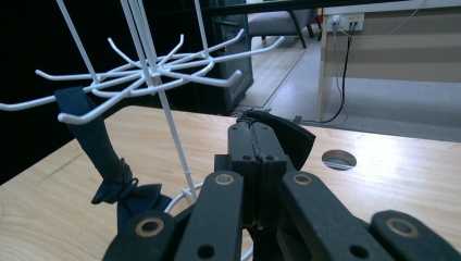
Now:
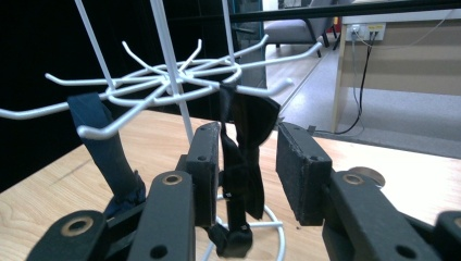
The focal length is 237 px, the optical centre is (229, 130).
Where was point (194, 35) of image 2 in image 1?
[177, 29]
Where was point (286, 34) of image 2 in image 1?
[271, 26]
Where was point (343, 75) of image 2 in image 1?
[326, 65]
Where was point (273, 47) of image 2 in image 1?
[259, 39]
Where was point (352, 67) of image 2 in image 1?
[334, 57]
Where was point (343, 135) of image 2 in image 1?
[328, 124]
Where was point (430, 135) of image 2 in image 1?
[409, 120]
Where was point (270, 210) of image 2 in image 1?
hidden
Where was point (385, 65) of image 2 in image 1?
[365, 55]
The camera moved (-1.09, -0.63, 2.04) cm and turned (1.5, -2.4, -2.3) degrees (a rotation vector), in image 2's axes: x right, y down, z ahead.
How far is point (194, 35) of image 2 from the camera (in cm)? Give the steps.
Match in image 1: (177, 29)
Lens distortion: small
Corrected for the turn = (177, 29) rotated by (-1.5, 2.4, 2.3) degrees = (192, 35)
Parallax in x = 192 − 194 = -2 px, too small to triangulate
Depth ≈ 125.8 cm
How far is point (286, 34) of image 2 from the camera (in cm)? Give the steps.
Match in image 1: (271, 26)
Lens distortion: small
Corrected for the turn = (271, 26) rotated by (-1.5, 2.4, 2.3) degrees = (285, 34)
Parallax in x = 285 − 286 = -1 px, too small to triangulate
Depth ≈ 273.4 cm
